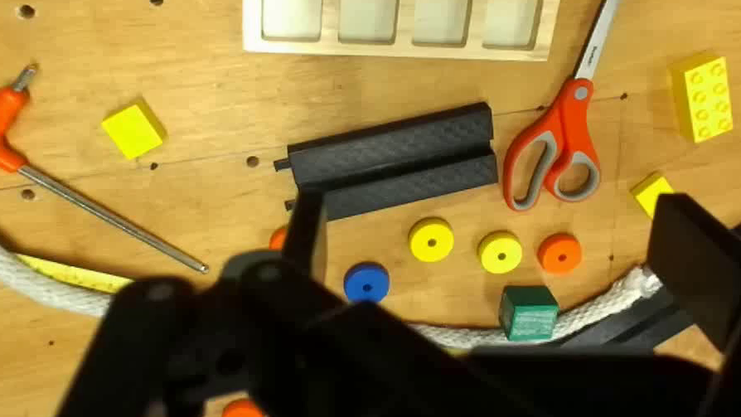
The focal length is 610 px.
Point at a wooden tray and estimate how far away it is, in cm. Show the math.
Location: (399, 51)
Opposite edges: (242, 10), (554, 24)
Apparent size = √((554 - 242)² + (24 - 10)²) = 312 px
Real size ≈ 21.5 cm
Distance from the camera = focal length · real size / apparent size = 610 · 21.5 / 312 = 42.0 cm
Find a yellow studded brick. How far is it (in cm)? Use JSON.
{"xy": [706, 97], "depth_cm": 46.3}
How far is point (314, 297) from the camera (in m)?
0.11
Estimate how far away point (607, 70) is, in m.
0.46
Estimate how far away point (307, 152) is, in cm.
43.8
